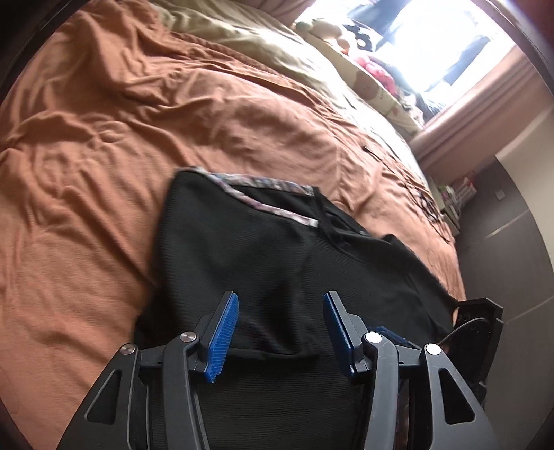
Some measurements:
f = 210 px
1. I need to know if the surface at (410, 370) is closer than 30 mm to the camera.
no
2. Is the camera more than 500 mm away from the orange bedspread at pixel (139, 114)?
no
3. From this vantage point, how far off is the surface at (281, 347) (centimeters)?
19.0
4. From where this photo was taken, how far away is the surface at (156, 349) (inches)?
2.8
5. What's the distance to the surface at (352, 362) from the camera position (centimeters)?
6.8
